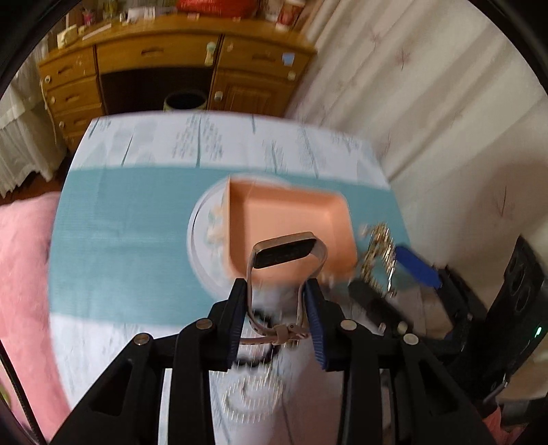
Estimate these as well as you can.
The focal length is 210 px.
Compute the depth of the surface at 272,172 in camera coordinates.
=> It's 13.4 inches away.
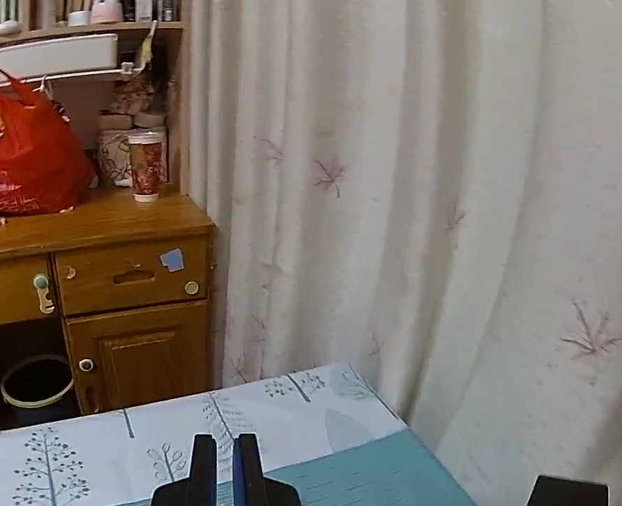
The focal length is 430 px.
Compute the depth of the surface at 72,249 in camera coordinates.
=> It's 30.1 inches away.
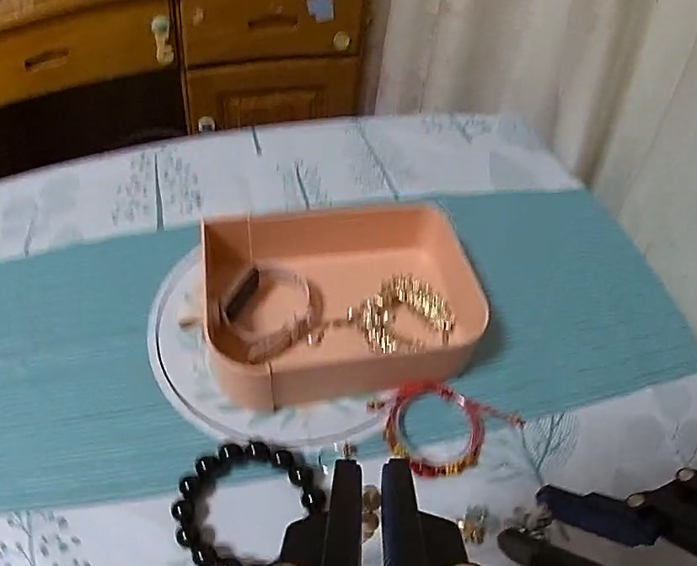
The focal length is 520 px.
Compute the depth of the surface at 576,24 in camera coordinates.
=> It's 18.5 inches away.
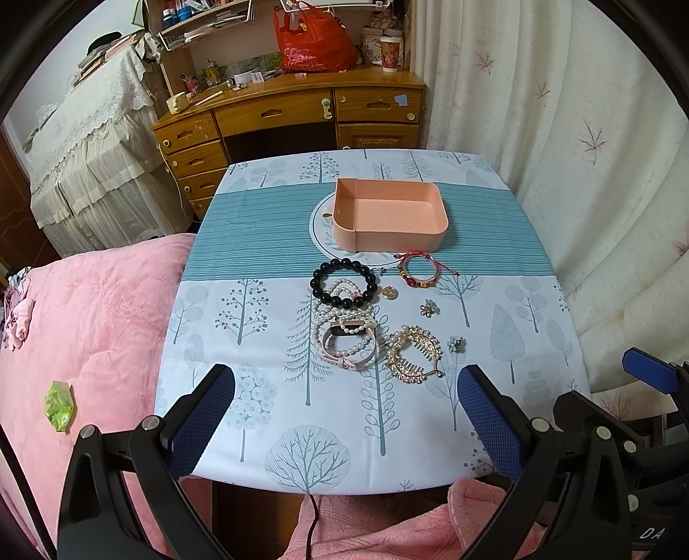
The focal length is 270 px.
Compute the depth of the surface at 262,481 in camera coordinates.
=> It's 9.7 inches away.
